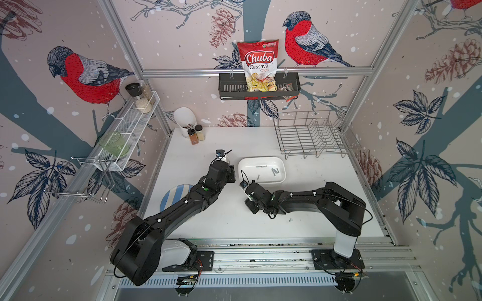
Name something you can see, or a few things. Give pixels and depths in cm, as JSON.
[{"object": "orange spice bottle", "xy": [193, 137], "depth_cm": 112.3}, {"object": "yellow spice bottle", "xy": [198, 127], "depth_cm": 112.5}, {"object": "metal dish rack", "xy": [318, 133], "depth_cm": 112.6}, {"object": "white utensil holder", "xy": [184, 117], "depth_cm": 113.9}]
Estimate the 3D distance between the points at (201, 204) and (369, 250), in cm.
75.6
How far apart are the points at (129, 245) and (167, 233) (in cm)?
8.1
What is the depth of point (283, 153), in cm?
108.0
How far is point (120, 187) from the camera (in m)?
0.829
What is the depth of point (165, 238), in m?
0.455
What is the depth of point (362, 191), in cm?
95.1
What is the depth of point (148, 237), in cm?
41.6
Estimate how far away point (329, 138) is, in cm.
114.0
